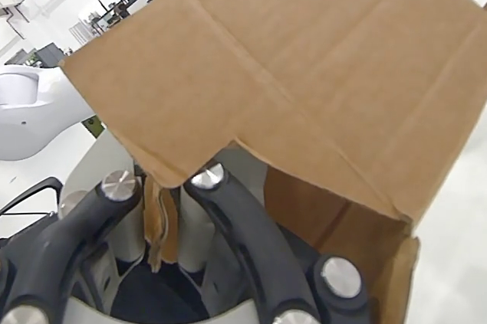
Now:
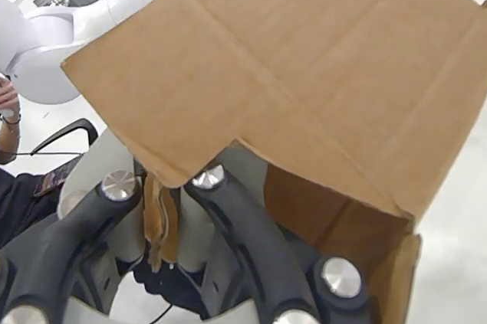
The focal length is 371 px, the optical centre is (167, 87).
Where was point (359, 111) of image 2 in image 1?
moved
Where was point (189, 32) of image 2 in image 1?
moved
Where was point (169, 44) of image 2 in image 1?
moved
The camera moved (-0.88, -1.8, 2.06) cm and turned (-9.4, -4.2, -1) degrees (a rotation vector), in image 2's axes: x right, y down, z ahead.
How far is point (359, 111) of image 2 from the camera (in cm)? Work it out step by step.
Same point in image 1: it moved, so can't triangulate
Estimated depth ≈ 8.9 cm
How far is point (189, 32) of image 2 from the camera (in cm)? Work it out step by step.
Same point in image 1: it moved, so can't triangulate
Estimated depth ≈ 9.3 cm
